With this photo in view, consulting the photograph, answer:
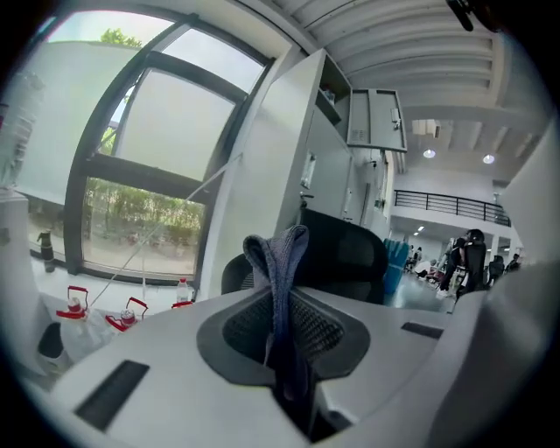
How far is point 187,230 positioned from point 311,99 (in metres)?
1.00

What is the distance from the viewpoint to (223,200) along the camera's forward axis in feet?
2.32

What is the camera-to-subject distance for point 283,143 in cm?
36.6

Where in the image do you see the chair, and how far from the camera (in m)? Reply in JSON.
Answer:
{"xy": [350, 254], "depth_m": 0.336}

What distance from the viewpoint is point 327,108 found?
507mm

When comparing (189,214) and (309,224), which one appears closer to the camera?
(309,224)

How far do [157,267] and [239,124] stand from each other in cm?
119.7

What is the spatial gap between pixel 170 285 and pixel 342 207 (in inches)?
45.18

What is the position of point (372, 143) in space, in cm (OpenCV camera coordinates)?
(40.5, -33.5, 45.5)

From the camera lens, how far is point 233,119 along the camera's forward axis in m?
0.86

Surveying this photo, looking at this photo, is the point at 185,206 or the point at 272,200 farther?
the point at 185,206

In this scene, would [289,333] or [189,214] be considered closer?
[289,333]

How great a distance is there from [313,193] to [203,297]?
0.89 m

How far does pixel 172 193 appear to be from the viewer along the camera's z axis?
68.6 cm

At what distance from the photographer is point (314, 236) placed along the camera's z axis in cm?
29.2

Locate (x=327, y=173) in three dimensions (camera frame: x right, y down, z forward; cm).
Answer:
(17.0, -16.6, 42.9)

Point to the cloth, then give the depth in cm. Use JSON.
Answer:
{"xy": [281, 280], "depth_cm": 9.8}

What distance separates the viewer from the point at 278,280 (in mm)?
99

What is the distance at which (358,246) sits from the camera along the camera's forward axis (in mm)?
349
